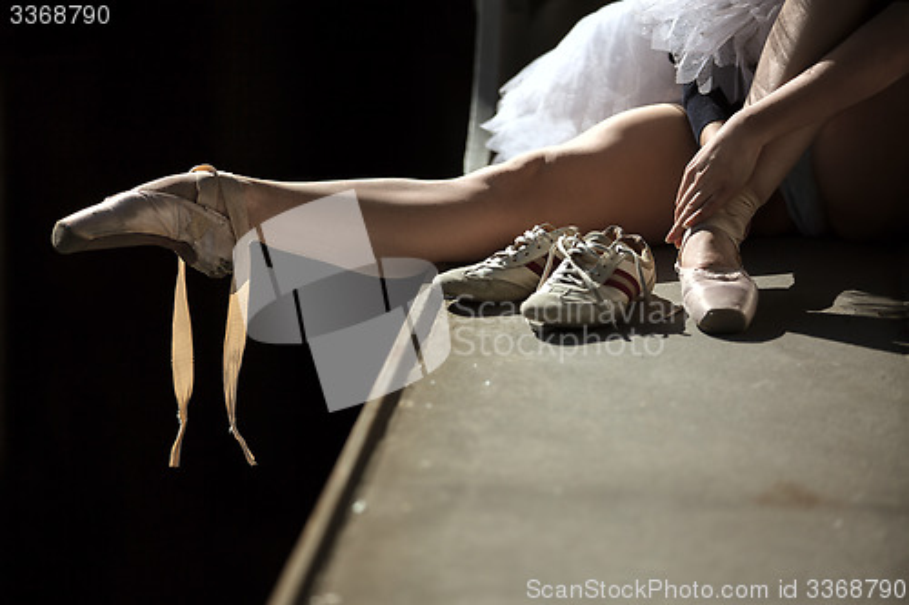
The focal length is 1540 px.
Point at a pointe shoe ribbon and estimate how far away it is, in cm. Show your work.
Pixel: (188, 331)
Opposite edges: (177, 466), (217, 171)
Span in the image = √((217 − 177)² + (466 − 171)²) = 298 px
Actual span ≈ 32.9 cm
Depth = focal length × actual span ÷ span in the image = 1540 × 32.9 ÷ 298 = 170.0 cm
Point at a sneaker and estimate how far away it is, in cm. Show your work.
Pixel: (506, 267)
Opposite edges: (448, 297), (577, 231)
Span in the image = √((577 − 448)² + (297 − 231)²) = 145 px
Actual span ≈ 16.0 cm
Depth = focal length × actual span ÷ span in the image = 1540 × 16.0 ÷ 145 = 169.9 cm
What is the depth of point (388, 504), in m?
1.232
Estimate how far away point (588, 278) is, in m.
1.606
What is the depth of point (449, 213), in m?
1.804
